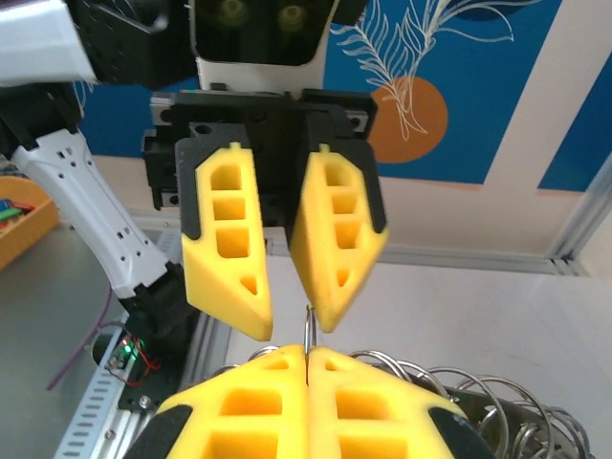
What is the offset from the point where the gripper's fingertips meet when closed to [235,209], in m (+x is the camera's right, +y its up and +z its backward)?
(-0.024, 0.040, -0.031)

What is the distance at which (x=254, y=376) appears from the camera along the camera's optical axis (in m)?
0.074

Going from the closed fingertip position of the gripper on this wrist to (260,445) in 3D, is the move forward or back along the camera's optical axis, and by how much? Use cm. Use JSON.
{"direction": "back", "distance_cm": 3.5}

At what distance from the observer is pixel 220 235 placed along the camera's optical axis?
0.118 metres

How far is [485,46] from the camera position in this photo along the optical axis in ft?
1.861

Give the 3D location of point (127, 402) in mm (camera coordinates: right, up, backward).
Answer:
(-227, -222, -479)

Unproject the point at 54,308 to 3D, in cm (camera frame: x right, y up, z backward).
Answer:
(-39.3, -12.4, -58.4)

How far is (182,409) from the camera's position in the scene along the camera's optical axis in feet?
0.204

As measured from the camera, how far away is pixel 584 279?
72.8cm

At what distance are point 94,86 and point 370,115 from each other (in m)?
0.624

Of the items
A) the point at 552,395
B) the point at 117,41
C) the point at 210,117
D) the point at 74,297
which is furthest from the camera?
the point at 74,297

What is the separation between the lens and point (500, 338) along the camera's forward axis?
60.7cm

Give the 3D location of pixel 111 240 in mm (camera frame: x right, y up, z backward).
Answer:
(-215, -12, -417)

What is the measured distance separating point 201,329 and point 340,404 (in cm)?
54.8

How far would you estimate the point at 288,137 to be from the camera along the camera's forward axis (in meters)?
0.155

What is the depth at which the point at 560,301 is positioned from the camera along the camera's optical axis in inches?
26.72

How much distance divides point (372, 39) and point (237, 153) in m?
0.522

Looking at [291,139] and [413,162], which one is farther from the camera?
[413,162]

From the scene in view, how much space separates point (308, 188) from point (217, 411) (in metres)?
0.090

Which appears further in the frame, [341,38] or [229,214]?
[341,38]

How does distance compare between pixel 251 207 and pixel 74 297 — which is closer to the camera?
pixel 251 207

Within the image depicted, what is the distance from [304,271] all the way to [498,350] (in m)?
0.565

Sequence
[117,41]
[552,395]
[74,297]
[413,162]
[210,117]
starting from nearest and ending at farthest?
1. [210,117]
2. [117,41]
3. [552,395]
4. [74,297]
5. [413,162]

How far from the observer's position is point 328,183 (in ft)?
0.467

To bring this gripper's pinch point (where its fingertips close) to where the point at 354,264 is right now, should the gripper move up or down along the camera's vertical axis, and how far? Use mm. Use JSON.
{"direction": "up", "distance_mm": 22}

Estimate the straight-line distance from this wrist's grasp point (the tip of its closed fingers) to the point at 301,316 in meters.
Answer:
0.529

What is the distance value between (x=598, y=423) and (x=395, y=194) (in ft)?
1.525
